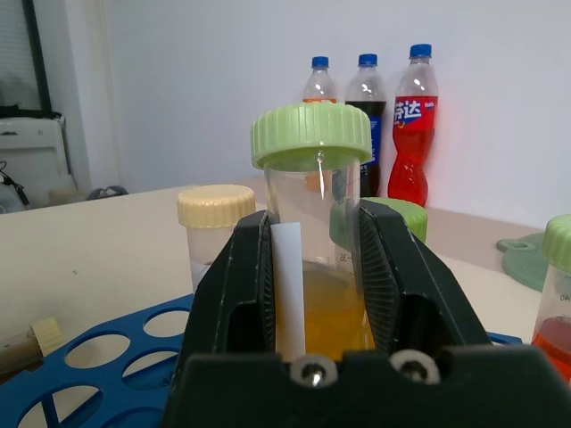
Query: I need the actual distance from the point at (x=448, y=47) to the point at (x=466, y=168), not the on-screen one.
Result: about 18.1cm
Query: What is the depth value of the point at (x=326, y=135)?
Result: about 8.1cm
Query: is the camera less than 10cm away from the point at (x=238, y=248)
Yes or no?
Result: yes
